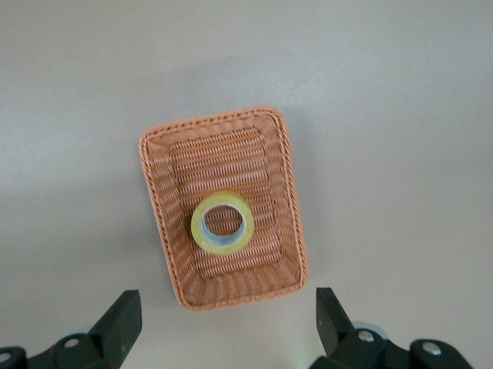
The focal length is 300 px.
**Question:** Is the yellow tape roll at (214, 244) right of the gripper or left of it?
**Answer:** Should be left.

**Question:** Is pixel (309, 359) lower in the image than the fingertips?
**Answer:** Yes.

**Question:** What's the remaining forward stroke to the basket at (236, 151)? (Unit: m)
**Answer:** Still 0.396m.

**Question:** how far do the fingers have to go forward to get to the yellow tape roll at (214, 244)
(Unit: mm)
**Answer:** Roughly 365mm ahead of the tips.

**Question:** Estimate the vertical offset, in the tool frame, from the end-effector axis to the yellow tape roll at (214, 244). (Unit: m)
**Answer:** Move the gripper 0.088m down.

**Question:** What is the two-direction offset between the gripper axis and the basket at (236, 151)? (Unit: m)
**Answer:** It's 0.006m left and 0.077m up in the gripper's frame.

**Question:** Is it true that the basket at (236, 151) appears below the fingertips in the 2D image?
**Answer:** No.

